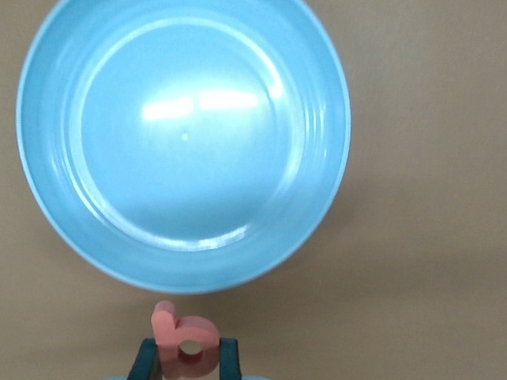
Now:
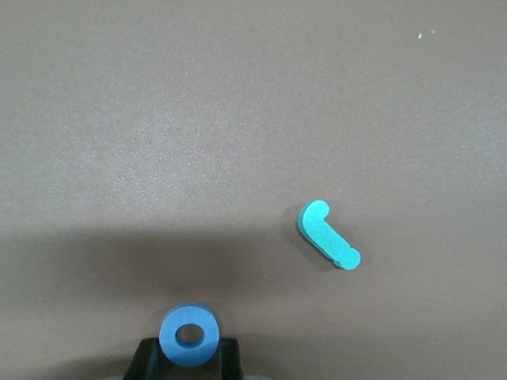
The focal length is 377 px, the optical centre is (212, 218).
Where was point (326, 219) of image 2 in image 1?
out of view
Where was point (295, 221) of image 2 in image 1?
out of view
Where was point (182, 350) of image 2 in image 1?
moved
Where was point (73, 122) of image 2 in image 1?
out of view
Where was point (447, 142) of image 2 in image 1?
out of view
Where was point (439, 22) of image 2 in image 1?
out of view
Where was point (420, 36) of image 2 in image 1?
out of view
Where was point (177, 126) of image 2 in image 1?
out of view
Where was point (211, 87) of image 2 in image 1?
out of view
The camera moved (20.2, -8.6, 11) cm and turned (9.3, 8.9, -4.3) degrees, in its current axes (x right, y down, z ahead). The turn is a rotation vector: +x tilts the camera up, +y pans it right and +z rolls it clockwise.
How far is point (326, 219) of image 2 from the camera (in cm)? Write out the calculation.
Match in image 1: out of view, so can't triangulate
Estimated depth ≈ 16.2 cm
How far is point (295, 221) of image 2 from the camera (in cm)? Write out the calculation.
Match in image 1: out of view, so can't triangulate
Estimated depth ≈ 16.0 cm
